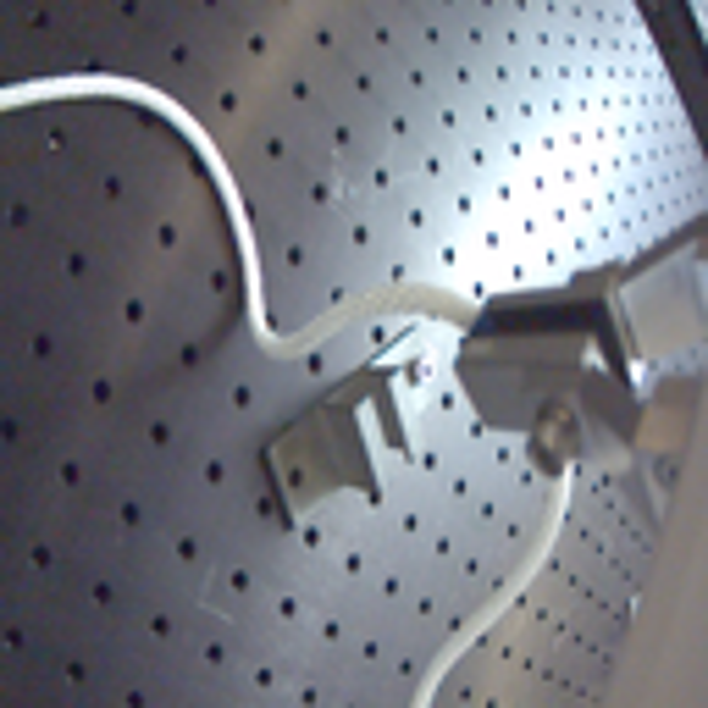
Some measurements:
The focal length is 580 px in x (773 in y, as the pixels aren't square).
Tell me how far into the scene the spot at [395, 495] sits, measured from the camera. I need it in meters. Round it.
0.27

Say whether the spot at [389, 41] is located less than 0.7 m from the camera that shot this.
Yes

What depth does the camera see the bracket seen at [356, 439] at? I need it in meters. Round it.
0.22

Estimate the camera's range to the spot at [340, 362]. I need it in meters. Round it.
0.25

The spot at [113, 47] — depth? I need it in meters. Round it.
0.19

Distance of the spot at [19, 583] from the lens? I need it in meters. Round it.
0.17

